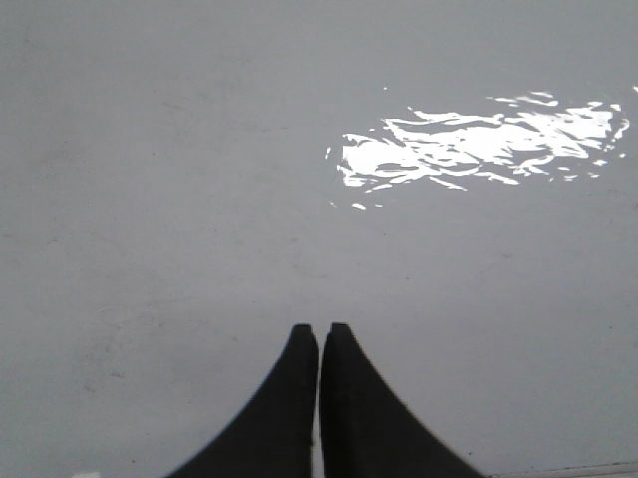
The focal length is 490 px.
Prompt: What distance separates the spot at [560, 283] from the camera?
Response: 19.8 cm

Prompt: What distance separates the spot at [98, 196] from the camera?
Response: 22.4 cm

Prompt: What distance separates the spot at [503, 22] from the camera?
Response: 23.8 cm

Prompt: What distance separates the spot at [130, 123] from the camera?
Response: 23.3 cm

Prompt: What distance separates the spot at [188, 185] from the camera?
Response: 22.2 cm

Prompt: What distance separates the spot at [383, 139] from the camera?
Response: 22.4 cm

